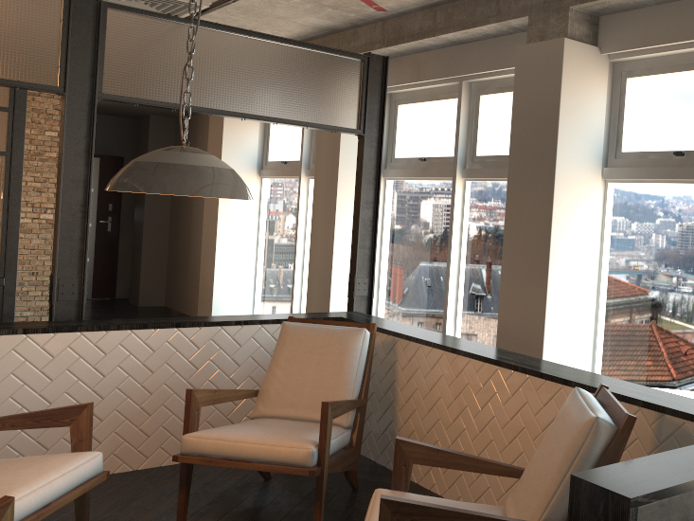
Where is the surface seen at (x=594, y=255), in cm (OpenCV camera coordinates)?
(154, -3, 483)

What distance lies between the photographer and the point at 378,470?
4.88 m

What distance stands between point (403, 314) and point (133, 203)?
7.03 metres

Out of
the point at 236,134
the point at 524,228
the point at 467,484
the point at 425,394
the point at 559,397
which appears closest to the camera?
the point at 559,397

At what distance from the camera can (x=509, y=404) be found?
3900 mm

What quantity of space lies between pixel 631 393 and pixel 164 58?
12.5ft

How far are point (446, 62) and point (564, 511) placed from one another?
172 inches

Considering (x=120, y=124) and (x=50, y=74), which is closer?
(x=50, y=74)

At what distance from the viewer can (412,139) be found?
7.03 metres

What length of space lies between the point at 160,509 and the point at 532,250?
2.41 metres

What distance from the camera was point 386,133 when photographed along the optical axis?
7315 mm

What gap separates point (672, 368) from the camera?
4377 millimetres

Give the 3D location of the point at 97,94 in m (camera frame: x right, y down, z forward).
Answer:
(-1.45, -1.02, 5.41)

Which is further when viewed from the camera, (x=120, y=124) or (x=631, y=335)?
(x=120, y=124)

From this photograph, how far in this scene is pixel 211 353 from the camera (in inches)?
201

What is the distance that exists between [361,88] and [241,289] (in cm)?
410

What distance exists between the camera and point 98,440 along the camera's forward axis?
4.88m

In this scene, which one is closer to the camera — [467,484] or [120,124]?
[467,484]

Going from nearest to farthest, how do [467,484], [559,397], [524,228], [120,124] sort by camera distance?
[559,397] < [467,484] < [524,228] < [120,124]

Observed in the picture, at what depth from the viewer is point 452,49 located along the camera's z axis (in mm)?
6177

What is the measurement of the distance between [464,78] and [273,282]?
4.08m

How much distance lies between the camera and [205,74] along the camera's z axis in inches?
225

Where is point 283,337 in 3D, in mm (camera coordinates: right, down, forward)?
(-320, 427, 4669)
